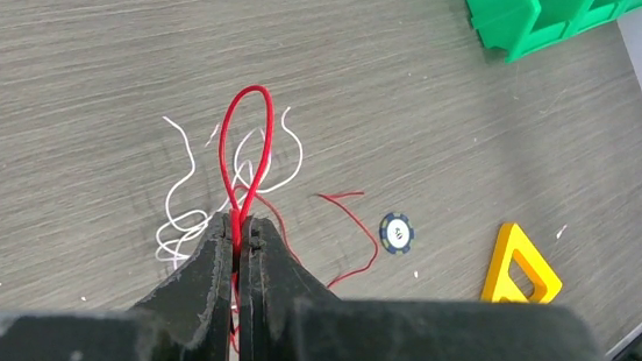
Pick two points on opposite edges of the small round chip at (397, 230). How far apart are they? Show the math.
Physical span ≈ 3.8 cm
Edges: (397, 213), (397, 253)
Span in the image = 253 - 213 = 40 px
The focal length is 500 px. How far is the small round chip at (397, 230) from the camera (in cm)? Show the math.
Depth = focal length × physical span / span in the image = 500 × 3.8 / 40 = 47.5 cm
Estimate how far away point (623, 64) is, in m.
0.72
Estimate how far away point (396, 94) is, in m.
0.52
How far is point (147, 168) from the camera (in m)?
0.39
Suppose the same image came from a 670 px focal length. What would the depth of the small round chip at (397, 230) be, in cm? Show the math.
Depth = focal length × physical span / span in the image = 670 × 3.8 / 40 = 63.6 cm
